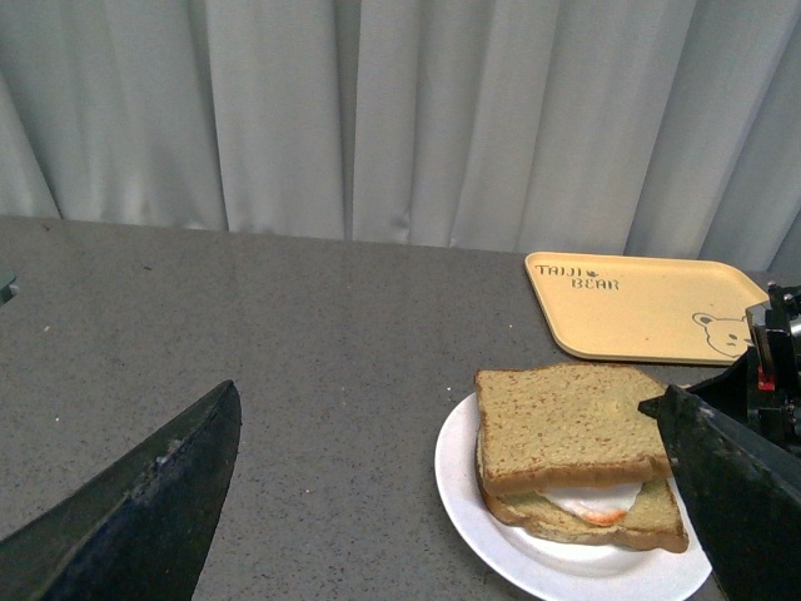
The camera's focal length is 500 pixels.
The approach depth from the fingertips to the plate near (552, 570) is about 11.0 centimeters.
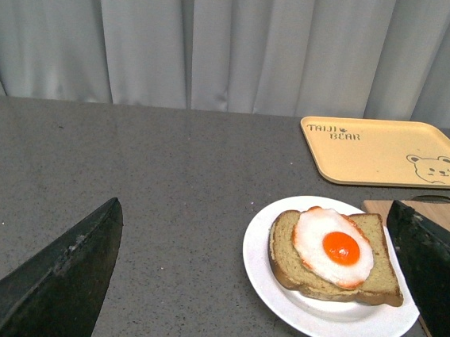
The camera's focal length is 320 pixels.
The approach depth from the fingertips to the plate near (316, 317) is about 11.3 centimeters.
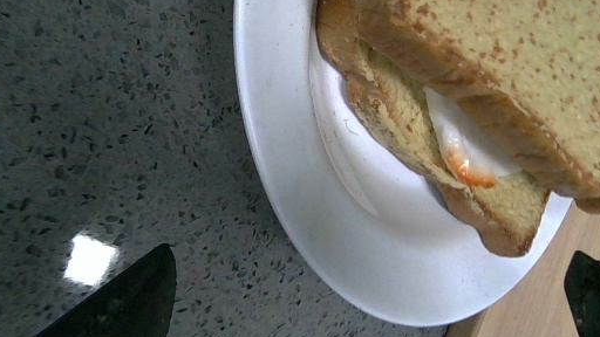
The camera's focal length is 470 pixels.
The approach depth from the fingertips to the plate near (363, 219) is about 5.1 centimeters.
